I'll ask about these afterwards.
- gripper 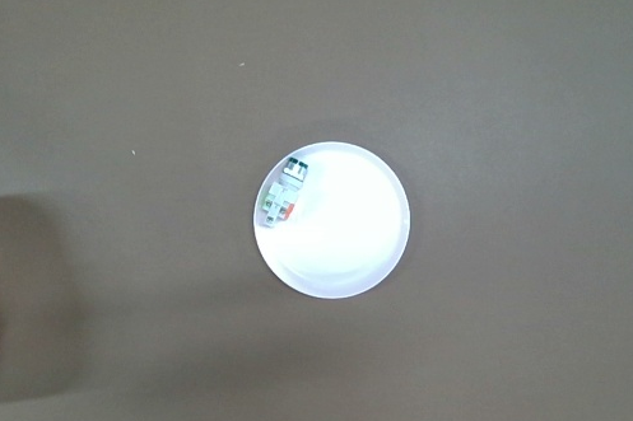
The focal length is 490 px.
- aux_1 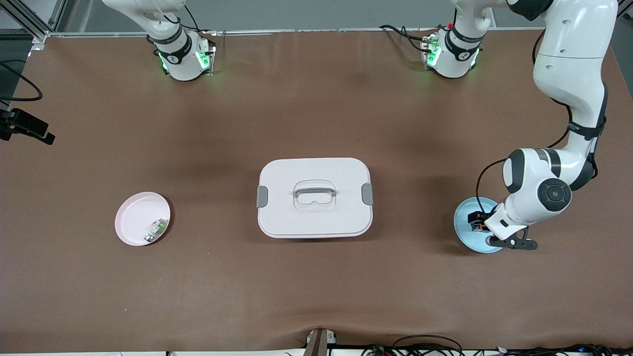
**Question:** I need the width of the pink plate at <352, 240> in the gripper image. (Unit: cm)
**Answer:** approx. 18.6cm

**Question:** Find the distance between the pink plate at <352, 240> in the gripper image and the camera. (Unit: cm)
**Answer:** approx. 59.9cm

